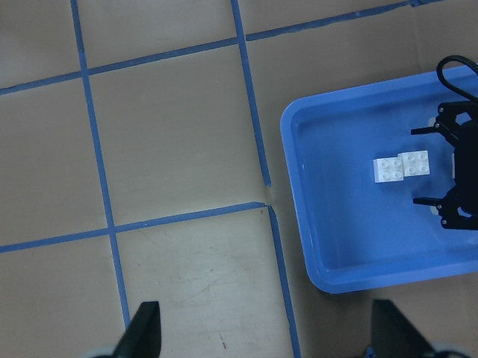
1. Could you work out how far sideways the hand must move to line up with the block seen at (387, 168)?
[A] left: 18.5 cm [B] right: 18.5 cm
B
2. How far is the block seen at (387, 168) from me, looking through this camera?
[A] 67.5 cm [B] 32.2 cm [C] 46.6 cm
C
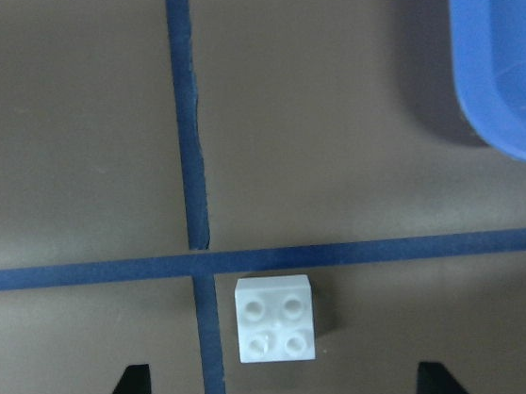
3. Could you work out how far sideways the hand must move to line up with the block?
left: 0.3 cm
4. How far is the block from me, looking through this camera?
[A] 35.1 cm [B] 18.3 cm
B
